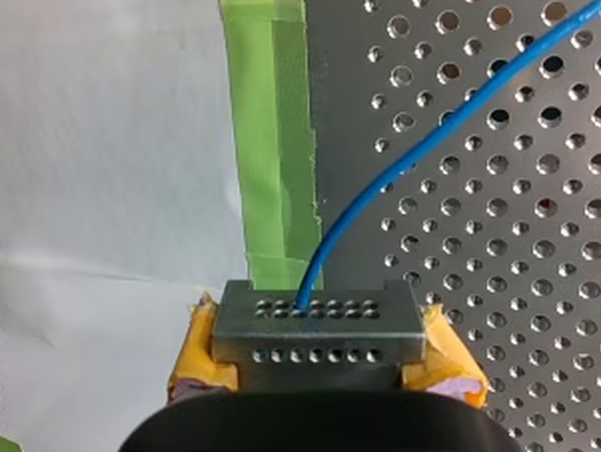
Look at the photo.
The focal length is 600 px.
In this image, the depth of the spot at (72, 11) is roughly 0.311 m.
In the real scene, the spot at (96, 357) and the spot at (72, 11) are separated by 0.237 m, point to point.
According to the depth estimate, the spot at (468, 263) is 0.288 m from the camera.
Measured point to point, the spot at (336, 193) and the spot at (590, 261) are 0.119 m apart.
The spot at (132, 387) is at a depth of 0.423 m.
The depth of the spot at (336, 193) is 0.296 m.
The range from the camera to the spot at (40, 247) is 0.412 m.
